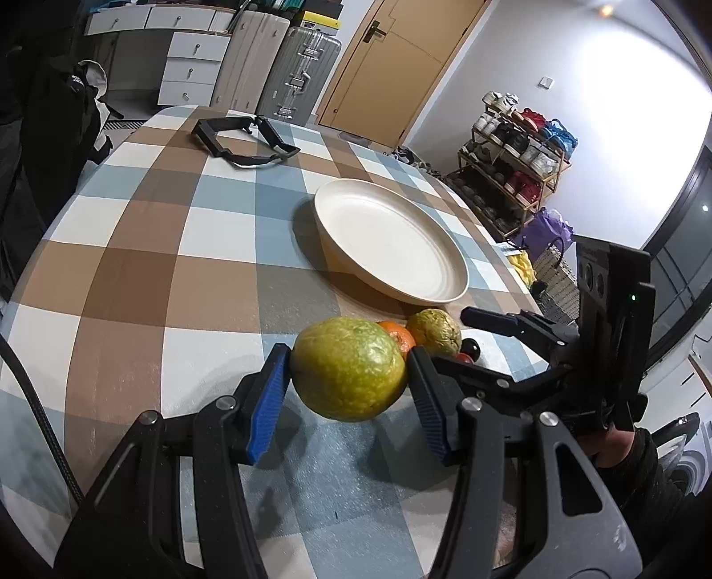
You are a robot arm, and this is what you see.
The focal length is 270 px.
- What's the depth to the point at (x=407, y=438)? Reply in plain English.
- Around 165 millimeters.
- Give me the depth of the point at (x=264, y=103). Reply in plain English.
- Approximately 1374 millimeters.
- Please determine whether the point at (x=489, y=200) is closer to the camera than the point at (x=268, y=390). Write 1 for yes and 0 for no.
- 0
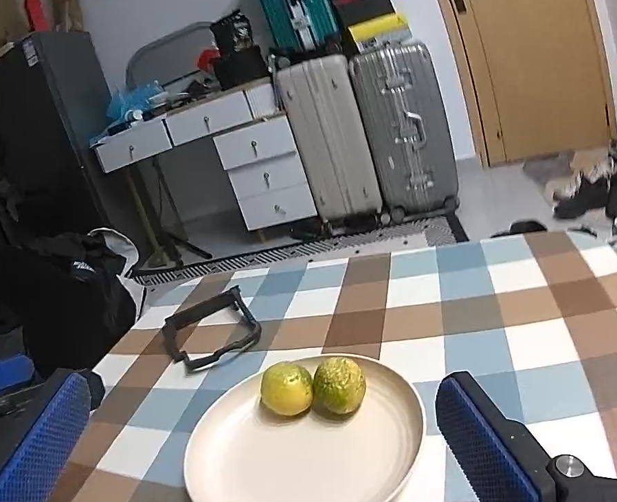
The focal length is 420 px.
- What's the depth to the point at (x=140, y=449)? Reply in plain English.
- Around 366 millimeters.
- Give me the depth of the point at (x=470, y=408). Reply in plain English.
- Approximately 93 millimeters.
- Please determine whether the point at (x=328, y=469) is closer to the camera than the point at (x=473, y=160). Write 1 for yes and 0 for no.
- 1
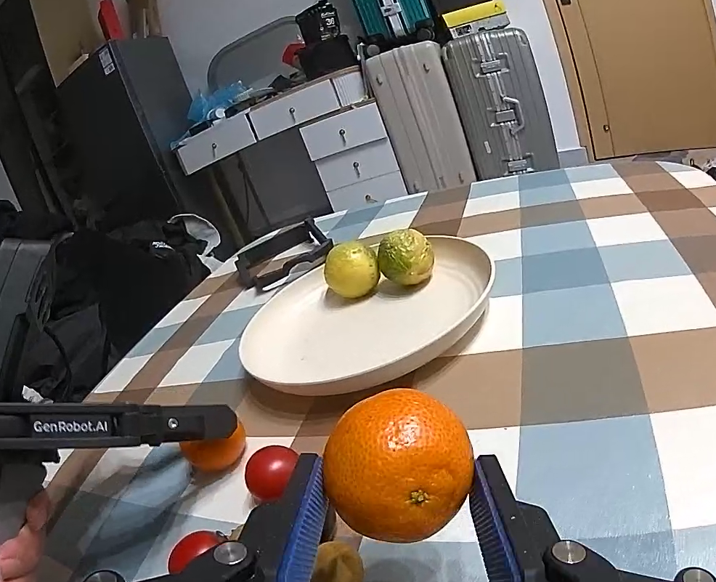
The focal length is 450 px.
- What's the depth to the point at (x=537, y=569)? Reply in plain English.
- Around 64 millimeters.
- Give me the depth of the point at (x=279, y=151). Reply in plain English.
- Approximately 2355 millimeters.
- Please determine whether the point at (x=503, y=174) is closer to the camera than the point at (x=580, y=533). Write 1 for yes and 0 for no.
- 0
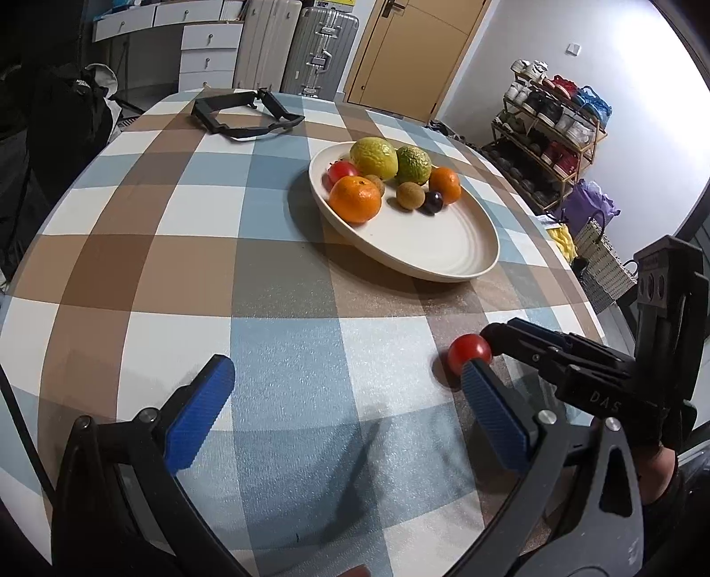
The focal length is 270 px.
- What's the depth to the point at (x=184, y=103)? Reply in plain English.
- Around 316 millimeters.
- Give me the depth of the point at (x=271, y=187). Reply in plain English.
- Approximately 231 millimeters.
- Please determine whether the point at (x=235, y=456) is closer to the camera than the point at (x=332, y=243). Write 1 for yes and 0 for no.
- 1
